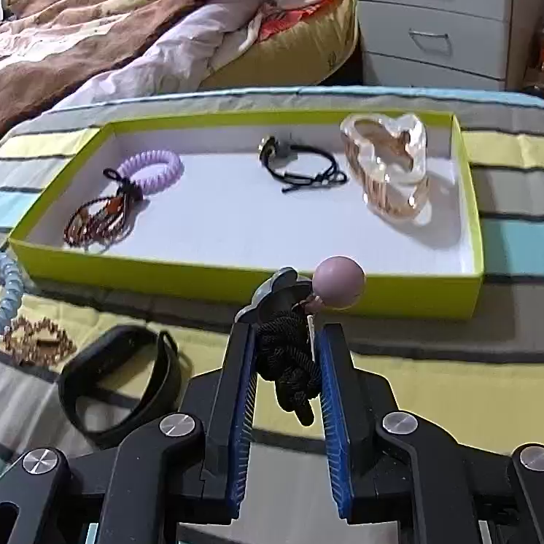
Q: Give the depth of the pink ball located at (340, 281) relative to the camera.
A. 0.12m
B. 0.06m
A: A
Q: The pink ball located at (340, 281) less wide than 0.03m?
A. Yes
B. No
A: A
